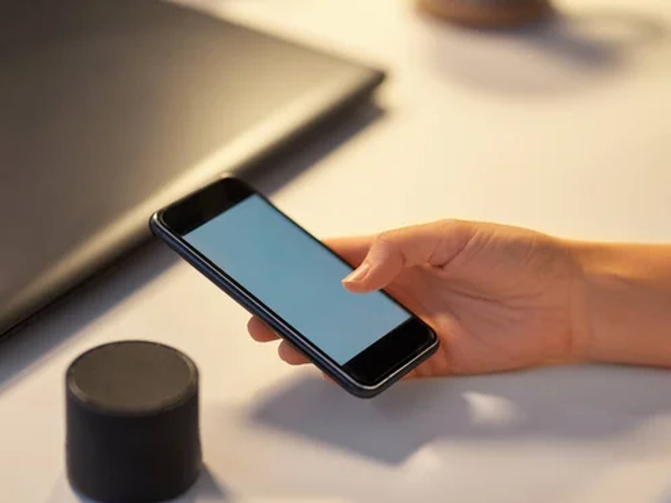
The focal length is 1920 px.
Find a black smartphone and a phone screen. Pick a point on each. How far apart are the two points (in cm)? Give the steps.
Black smartphone: at (296, 286), depth ≈ 82.6 cm
Phone screen: at (294, 278), depth ≈ 82.9 cm
Gap across the image ≈ 0.4 cm
Depth gap = 82.9 − 82.6 = 0.3 cm
Total distance = √(gap across the image² + depth gap²) = √(0.4² + 0.3²) = 0.5 cm
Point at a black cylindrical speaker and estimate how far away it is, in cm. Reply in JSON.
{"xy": [133, 423], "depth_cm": 73.4}
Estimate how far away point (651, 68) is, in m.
1.131
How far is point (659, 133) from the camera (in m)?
1.051
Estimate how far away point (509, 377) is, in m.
0.844
